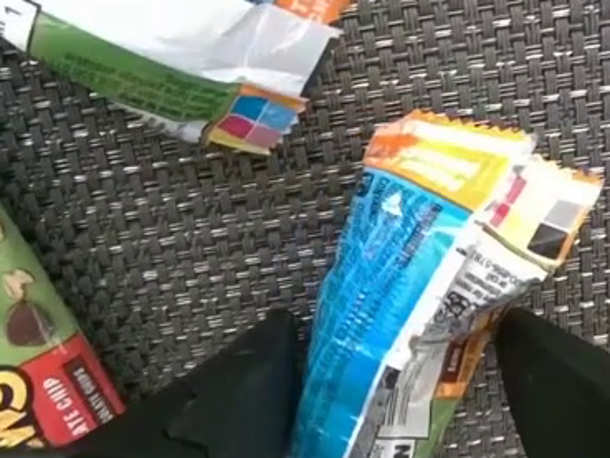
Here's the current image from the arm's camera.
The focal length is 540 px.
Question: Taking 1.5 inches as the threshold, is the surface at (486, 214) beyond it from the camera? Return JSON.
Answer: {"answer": true}

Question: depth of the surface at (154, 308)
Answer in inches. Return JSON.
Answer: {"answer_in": 4.4}

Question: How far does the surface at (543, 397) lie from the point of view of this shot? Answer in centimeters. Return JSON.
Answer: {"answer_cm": 8.3}

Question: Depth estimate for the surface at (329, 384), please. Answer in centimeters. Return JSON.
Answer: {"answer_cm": 8.8}

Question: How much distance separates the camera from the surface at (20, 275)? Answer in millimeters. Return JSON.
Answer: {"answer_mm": 95}

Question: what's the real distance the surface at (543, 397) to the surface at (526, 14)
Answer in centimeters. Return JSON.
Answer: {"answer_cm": 6.5}

